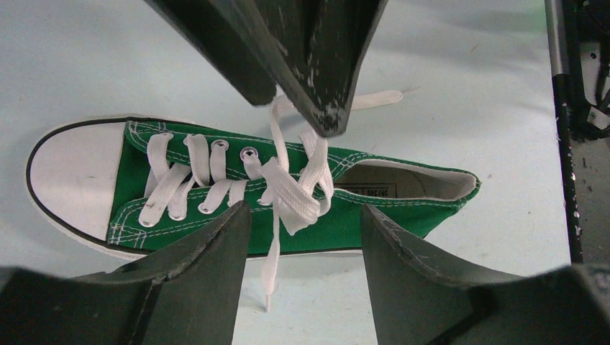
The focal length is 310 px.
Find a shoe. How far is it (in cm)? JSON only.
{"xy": [134, 179], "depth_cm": 17.4}
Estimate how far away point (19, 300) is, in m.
0.035
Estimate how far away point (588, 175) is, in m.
0.273
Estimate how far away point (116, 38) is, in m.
0.232
